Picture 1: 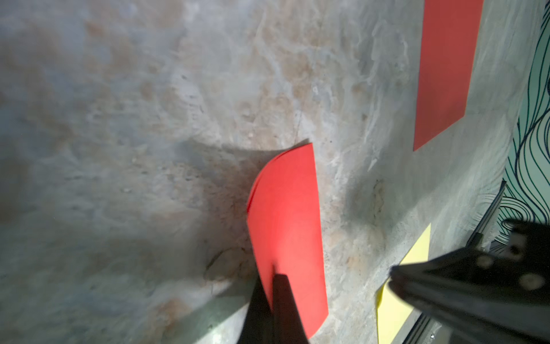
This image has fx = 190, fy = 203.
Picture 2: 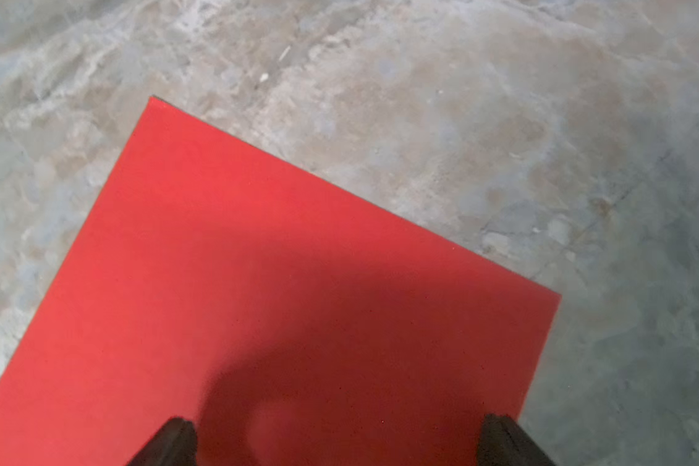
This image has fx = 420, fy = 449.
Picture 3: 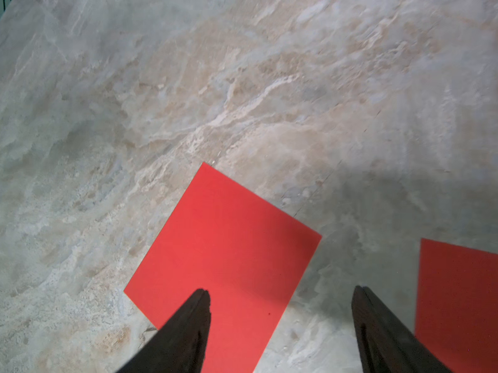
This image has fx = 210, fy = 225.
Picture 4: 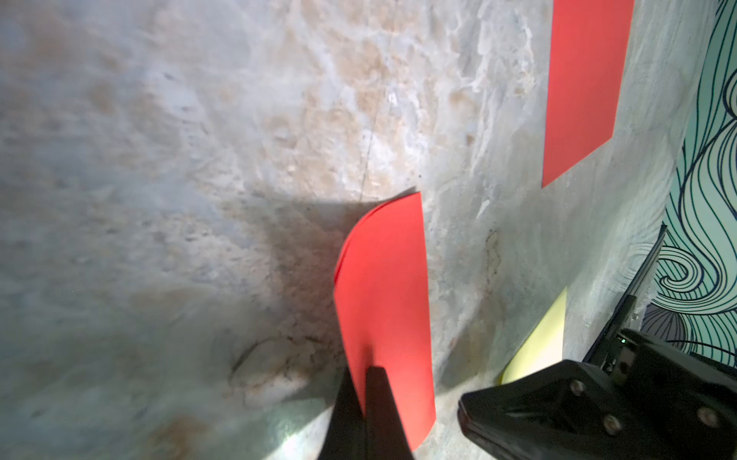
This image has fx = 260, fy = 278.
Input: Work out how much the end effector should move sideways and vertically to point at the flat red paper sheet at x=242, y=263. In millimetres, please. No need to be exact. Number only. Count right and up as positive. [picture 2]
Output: (-24, 27)
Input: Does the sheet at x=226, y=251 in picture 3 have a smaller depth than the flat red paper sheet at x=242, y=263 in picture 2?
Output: no
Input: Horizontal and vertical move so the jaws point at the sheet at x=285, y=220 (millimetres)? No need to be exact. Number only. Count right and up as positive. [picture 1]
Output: (7, 25)
